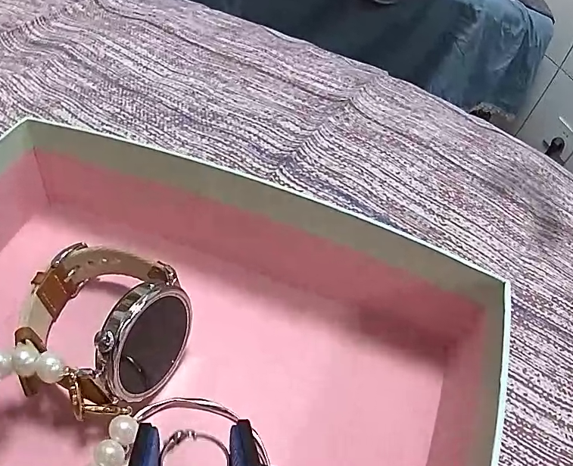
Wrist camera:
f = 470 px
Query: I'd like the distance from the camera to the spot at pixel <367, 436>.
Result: 15.2 cm
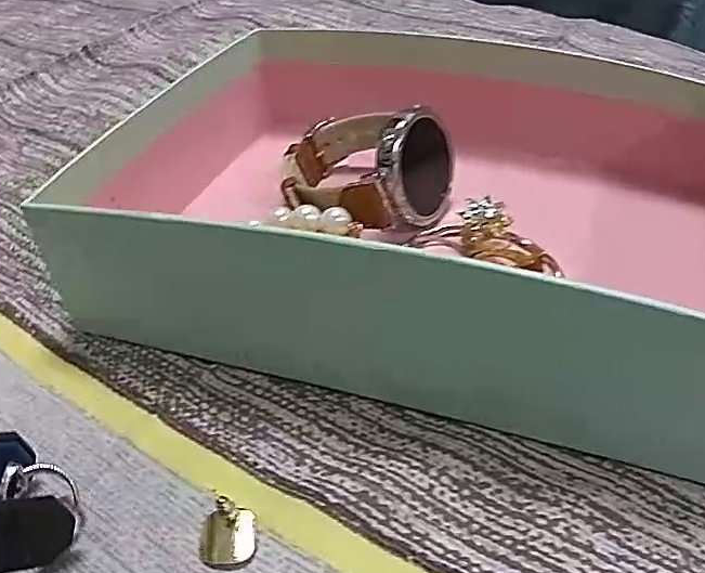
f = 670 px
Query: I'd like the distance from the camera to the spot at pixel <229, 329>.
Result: 17.3 cm
